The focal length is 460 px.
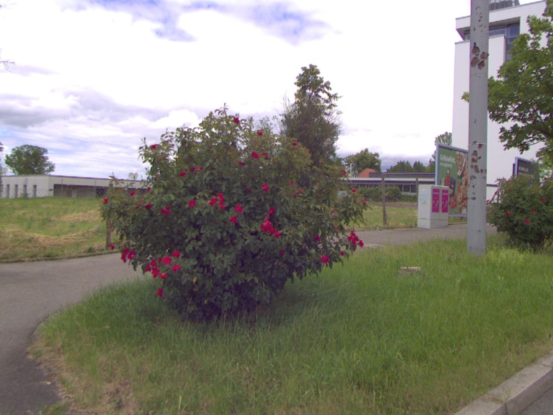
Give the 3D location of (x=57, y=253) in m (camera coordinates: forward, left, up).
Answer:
(8.26, 4.04, -0.82)

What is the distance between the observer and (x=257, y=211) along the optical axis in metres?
4.32

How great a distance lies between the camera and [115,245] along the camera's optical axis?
448 cm

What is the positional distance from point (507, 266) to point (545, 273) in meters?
0.68

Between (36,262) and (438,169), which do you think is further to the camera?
(438,169)

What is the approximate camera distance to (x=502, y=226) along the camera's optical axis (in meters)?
11.2

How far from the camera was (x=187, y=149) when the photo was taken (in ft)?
15.5

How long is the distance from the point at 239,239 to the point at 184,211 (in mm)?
637

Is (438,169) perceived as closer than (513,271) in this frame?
No

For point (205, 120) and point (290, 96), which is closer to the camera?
point (205, 120)

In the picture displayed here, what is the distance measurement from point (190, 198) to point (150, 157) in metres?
0.50

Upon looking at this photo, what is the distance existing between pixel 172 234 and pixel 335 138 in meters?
48.3

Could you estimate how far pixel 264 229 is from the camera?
456 cm

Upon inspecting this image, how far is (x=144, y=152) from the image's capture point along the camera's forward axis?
4017mm

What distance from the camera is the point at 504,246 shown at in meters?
10.2

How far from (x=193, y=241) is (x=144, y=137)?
3.45ft

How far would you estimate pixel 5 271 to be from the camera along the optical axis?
6.91m

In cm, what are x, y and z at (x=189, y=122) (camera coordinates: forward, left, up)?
(450, 87, 82)

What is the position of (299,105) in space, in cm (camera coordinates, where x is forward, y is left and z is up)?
(4588, -223, 983)

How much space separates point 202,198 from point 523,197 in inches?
354

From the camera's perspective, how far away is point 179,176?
5119 millimetres

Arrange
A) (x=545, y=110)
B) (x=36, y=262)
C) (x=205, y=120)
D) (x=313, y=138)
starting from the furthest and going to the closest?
1. (x=313, y=138)
2. (x=545, y=110)
3. (x=36, y=262)
4. (x=205, y=120)

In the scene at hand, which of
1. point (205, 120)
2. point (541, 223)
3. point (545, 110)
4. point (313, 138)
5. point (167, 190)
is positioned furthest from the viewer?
point (313, 138)
